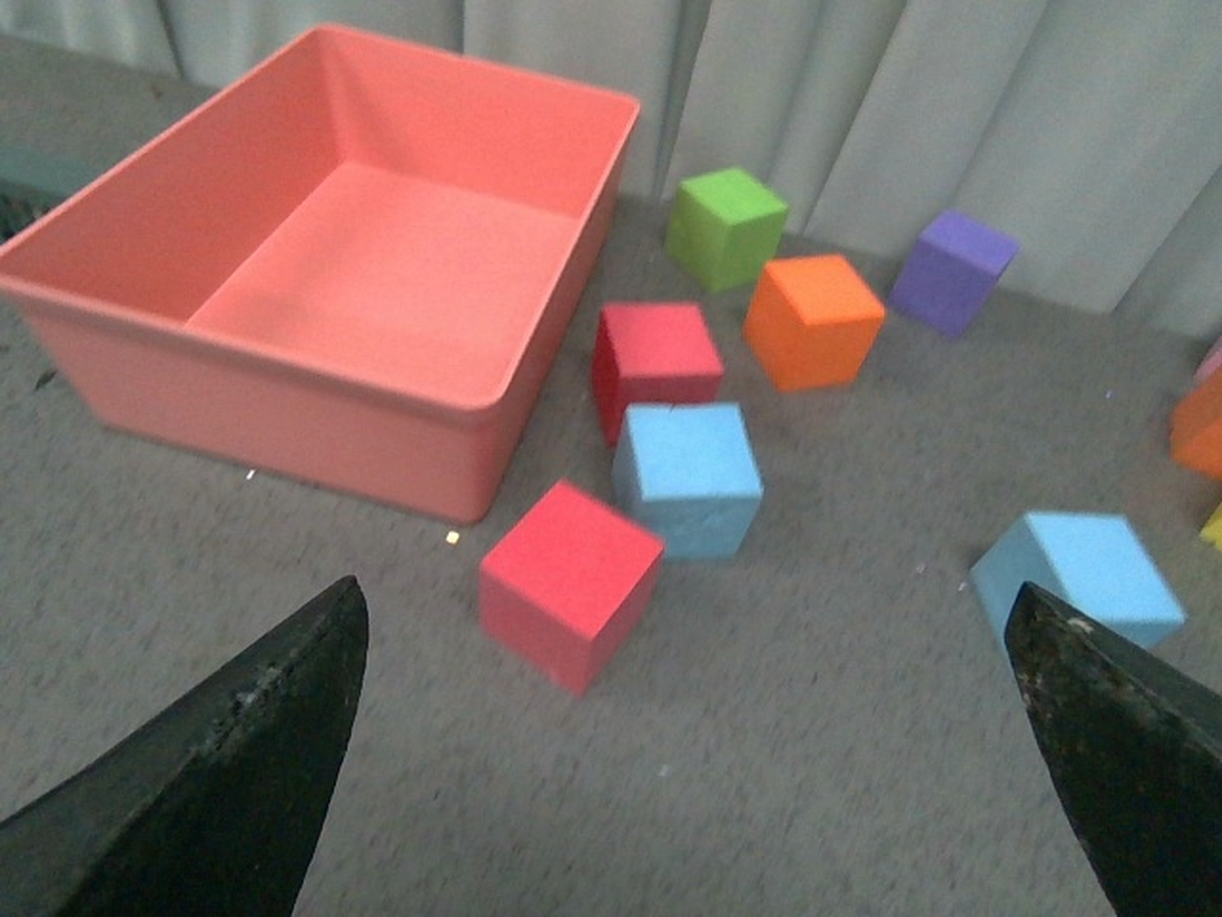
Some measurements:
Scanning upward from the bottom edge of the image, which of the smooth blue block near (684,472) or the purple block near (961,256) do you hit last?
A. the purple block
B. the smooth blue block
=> A.
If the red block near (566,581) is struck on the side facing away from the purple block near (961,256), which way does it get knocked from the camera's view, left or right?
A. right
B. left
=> A.
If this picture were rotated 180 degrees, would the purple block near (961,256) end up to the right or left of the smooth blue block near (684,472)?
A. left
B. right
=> A.
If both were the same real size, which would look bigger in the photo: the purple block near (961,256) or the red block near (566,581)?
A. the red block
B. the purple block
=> A.
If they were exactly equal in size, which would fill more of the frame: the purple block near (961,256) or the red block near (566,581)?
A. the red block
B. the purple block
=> A.
